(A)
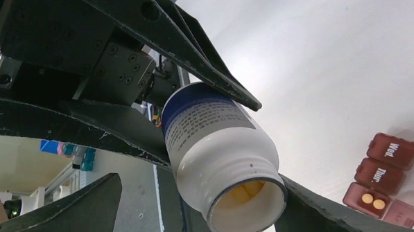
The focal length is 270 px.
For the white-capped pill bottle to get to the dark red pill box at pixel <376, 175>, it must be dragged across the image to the right.
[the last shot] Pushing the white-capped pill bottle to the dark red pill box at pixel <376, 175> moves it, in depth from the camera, farther
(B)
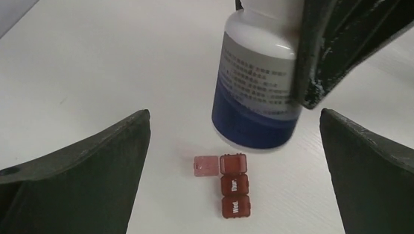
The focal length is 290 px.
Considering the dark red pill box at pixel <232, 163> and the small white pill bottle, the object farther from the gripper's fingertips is the dark red pill box.
